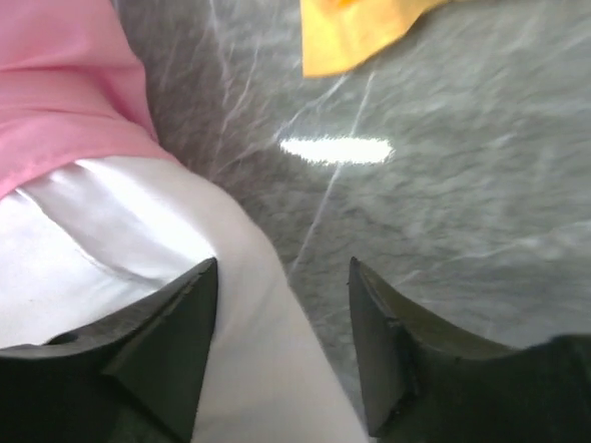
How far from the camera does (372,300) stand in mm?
103

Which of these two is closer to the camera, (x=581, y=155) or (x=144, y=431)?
(x=144, y=431)

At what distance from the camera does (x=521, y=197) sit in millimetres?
245

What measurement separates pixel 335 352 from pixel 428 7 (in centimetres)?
24.8

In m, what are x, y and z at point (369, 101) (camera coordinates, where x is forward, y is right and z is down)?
(0.279, 0.052, -0.085)

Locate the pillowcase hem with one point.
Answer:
[38,93]

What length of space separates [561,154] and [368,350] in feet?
0.664

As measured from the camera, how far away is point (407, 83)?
26.8 centimetres

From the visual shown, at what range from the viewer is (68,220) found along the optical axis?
163 millimetres

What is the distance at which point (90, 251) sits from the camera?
6.26 inches

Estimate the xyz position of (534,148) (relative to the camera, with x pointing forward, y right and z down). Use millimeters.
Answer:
(240, 147, -45)

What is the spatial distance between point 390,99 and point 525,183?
0.339 ft

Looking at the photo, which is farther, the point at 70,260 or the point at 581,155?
the point at 581,155

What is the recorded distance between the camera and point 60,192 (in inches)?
6.55

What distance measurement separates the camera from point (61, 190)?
0.547 feet

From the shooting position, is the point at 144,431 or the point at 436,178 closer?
the point at 144,431

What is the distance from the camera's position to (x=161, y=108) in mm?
357

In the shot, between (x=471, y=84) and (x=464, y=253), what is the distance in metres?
0.110
